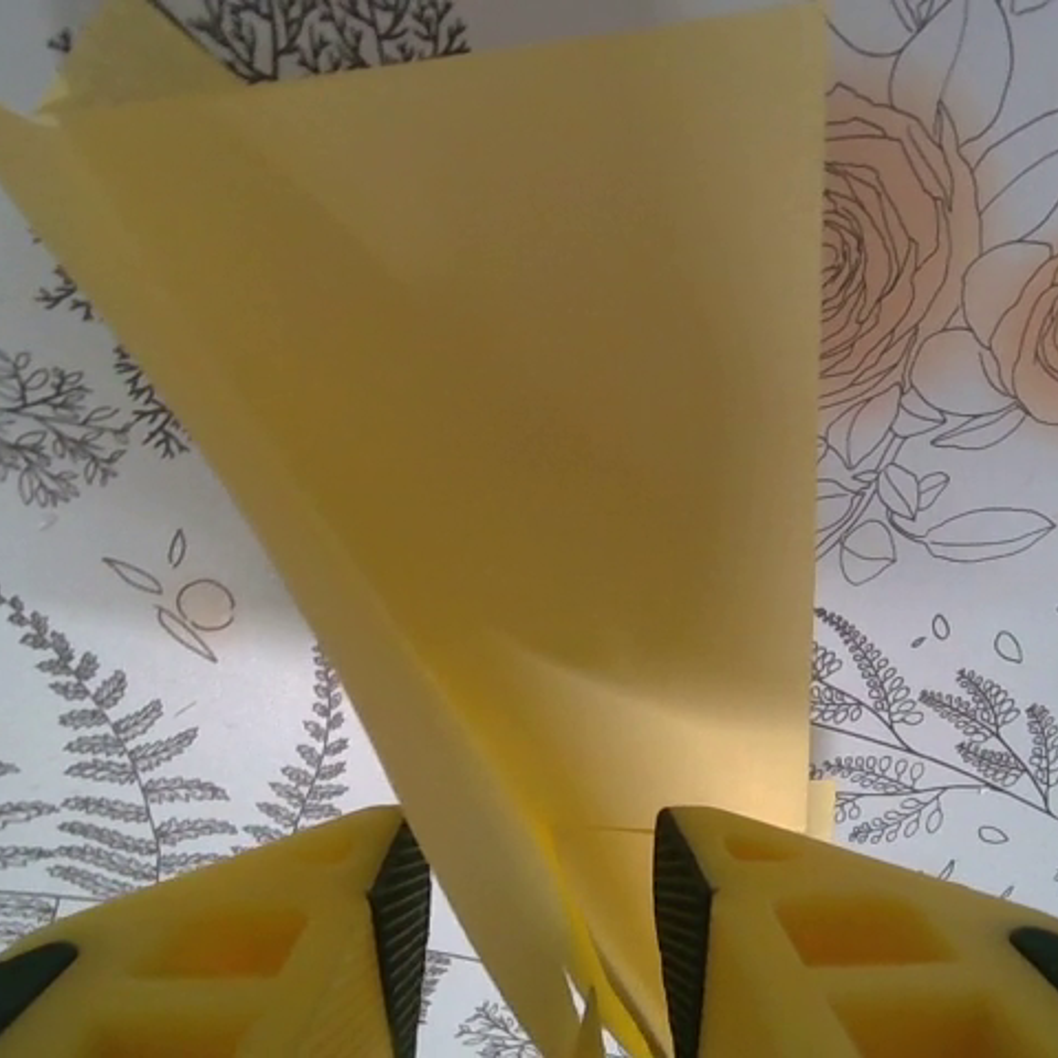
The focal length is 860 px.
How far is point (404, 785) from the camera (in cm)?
12.5
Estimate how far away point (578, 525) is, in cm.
11.4
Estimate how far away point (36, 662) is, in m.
0.112
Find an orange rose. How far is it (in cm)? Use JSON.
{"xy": [902, 199], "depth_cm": 10.7}
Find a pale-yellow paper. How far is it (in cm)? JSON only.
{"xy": [470, 314], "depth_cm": 10.3}
